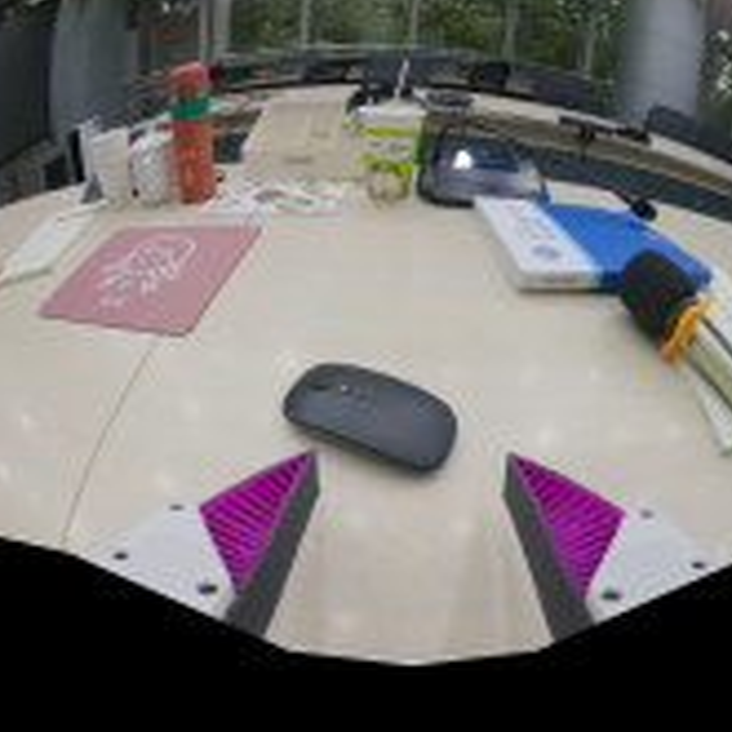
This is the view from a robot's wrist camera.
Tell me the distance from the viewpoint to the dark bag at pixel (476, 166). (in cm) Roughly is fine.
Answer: 52 cm from the camera.
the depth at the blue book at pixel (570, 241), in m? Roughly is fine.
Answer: About 0.39 m from the camera.
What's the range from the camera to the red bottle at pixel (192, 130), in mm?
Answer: Roughly 456 mm.
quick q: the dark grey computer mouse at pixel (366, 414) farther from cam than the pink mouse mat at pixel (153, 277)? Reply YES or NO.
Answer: NO.
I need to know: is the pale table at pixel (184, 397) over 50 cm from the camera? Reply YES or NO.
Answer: NO.
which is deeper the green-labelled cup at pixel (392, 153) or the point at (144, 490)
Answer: The green-labelled cup at pixel (392, 153) lies farther out.
